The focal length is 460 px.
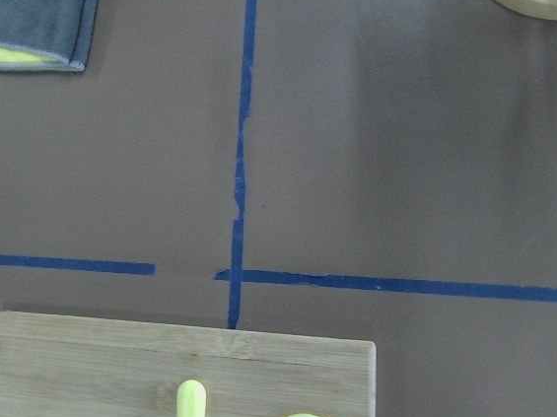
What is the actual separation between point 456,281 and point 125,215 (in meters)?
0.277

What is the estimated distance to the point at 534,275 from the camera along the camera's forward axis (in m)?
0.328

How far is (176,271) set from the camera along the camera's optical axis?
1.264 feet

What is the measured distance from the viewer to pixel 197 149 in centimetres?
39.1

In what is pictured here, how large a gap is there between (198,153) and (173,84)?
68 mm

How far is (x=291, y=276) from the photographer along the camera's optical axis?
1.195 ft

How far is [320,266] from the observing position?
0.360m

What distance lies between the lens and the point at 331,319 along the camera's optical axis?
0.355 metres

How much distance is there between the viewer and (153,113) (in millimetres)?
403

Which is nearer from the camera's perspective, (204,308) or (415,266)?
(415,266)

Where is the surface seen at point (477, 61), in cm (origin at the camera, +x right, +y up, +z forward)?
(15.1, 11.2, 34.9)

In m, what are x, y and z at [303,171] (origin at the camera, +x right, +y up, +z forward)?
(0.020, 0.030, 0.370)

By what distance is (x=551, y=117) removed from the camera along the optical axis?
33.5 cm

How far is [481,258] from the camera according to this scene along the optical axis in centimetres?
33.6

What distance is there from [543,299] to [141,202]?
1.061 feet

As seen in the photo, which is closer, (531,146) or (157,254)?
(531,146)

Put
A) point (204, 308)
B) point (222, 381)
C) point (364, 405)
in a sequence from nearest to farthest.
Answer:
point (364, 405), point (222, 381), point (204, 308)

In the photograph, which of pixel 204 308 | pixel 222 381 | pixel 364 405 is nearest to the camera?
pixel 364 405

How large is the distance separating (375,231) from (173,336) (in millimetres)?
181

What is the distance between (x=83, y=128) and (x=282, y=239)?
0.702ft

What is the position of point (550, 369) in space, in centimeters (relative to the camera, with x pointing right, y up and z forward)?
(18.9, -11.2, 32.0)

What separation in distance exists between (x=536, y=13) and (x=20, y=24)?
1.460ft
